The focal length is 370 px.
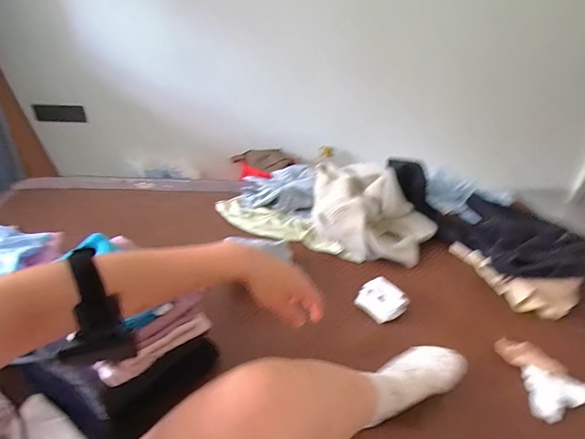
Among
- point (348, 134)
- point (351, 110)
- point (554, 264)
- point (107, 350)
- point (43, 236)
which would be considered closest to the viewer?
point (107, 350)

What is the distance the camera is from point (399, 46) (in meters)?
1.276

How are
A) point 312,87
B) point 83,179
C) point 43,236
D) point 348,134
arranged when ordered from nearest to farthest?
point 43,236
point 83,179
point 312,87
point 348,134

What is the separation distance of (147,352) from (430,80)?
1.458 m

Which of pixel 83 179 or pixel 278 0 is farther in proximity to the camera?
pixel 83 179

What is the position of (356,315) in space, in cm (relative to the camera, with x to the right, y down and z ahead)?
(14.0, 21.0, 80.7)

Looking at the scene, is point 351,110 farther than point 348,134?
No

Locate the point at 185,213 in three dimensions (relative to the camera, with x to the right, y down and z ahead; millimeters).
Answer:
(-361, -19, 1244)

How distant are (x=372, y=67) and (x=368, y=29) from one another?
0.244m

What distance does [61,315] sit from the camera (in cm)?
31.6

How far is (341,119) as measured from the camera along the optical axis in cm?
174.4

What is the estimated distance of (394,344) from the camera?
77.7 centimetres

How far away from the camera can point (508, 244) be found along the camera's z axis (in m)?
0.938

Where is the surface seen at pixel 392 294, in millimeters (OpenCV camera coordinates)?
(219, 163, 802)

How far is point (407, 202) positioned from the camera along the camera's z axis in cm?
102.1

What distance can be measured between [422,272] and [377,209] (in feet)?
0.659

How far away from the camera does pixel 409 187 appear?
3.659 feet

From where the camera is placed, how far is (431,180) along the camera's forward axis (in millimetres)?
1205

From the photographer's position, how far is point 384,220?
1.013 m

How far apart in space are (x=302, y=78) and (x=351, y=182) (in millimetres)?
564

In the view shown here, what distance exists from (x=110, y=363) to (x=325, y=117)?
1.457m

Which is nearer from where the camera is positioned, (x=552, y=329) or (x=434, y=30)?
(x=552, y=329)

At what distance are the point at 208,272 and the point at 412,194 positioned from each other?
879 millimetres
